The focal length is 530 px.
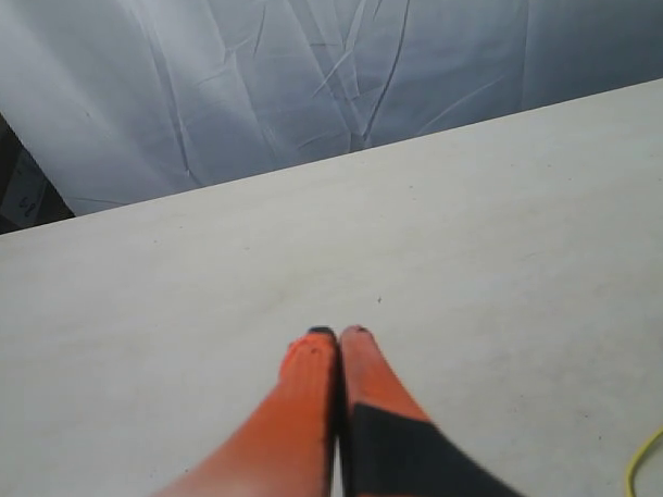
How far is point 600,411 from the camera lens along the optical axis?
0.421 m

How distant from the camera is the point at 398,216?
1.946 ft

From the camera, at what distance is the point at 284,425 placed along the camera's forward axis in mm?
78

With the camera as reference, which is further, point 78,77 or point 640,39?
point 640,39

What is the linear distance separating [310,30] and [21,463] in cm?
57.1

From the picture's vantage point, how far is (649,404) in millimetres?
418

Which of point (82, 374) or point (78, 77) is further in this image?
point (78, 77)

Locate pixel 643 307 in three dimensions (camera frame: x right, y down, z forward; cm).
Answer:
(27.3, 5.1, 47.3)

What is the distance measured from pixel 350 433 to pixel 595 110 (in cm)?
69.4

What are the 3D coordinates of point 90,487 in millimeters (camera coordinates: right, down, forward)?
(-195, 193, 448)

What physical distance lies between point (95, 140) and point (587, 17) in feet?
2.299

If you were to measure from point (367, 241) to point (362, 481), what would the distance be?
512 mm

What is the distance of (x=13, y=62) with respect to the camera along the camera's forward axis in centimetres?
64.1

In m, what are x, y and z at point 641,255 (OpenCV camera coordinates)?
(0.294, 0.006, 0.510)

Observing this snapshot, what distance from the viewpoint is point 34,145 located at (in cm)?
72.1

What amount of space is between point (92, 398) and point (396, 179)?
1.281ft

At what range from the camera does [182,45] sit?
2.220ft

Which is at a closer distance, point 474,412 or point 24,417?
point 474,412

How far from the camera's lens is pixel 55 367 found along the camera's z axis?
533mm

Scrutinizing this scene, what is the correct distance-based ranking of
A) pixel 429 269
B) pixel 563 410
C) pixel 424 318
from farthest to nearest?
pixel 429 269 > pixel 424 318 > pixel 563 410

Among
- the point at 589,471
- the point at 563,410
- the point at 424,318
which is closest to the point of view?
the point at 589,471

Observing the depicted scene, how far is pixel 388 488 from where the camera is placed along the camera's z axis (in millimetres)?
63

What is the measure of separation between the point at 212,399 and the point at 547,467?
276 mm
